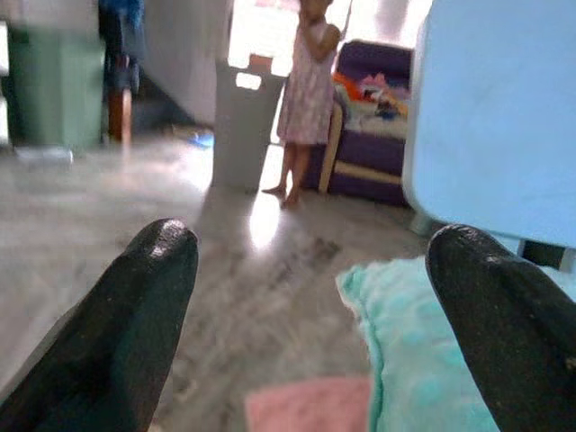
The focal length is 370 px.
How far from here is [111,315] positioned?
2.39 inches

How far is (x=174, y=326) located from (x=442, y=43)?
287 millimetres

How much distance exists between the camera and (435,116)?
288 millimetres

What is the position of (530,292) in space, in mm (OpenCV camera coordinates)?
(45, 14, 68)

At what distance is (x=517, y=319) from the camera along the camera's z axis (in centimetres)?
6.8

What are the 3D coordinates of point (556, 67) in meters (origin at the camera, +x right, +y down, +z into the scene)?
(0.197, -0.109, 0.269)

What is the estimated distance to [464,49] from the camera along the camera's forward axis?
0.900 ft

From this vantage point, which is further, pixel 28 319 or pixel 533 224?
pixel 28 319

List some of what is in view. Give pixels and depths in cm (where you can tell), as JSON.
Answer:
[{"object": "grey bin", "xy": [246, 121]}, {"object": "person", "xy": [306, 94], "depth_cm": 164.7}]

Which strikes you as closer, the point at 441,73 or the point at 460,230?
the point at 460,230

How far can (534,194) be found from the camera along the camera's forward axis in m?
0.287

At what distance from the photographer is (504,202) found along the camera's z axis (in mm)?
291

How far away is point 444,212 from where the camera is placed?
30.4cm

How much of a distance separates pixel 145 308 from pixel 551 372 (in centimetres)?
7.1

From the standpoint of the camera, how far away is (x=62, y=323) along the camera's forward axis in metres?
0.063

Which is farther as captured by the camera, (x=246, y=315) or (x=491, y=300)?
(x=246, y=315)

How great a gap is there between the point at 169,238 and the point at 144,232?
0.44 inches

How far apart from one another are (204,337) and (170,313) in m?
0.786
